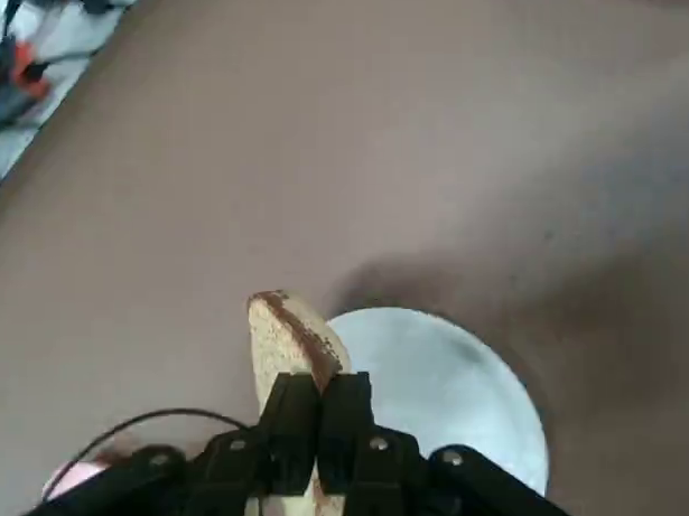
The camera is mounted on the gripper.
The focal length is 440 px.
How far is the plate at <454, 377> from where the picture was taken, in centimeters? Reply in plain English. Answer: The distance from the camera to the plate at <454, 377> is 27.5 centimeters.
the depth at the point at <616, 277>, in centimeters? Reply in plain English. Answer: The estimated depth of the point at <616, 277> from the camera is 23.9 centimeters.
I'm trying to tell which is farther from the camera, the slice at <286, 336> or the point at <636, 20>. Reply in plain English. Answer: Looking at the slice at <286, 336> and the point at <636, 20>, the one further back is the point at <636, 20>.
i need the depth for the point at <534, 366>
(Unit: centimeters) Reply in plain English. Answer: The point at <534, 366> lies at roughly 26.2 centimeters from the camera.
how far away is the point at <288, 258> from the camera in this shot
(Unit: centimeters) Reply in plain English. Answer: The depth of the point at <288, 258> is 32.1 centimeters.
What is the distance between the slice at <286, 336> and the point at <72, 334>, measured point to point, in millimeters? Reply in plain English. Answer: The vector from the slice at <286, 336> to the point at <72, 334> has a length of 373 millimeters.
